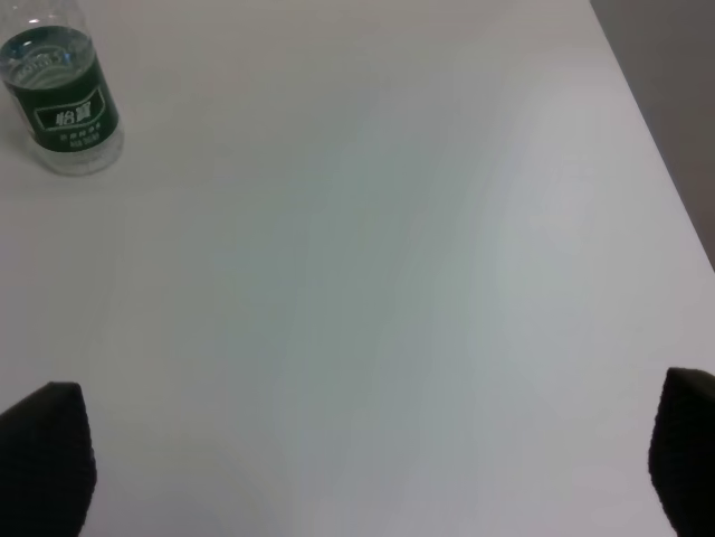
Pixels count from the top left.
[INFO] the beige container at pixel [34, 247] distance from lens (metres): no beige container in view
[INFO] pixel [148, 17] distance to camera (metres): 0.57
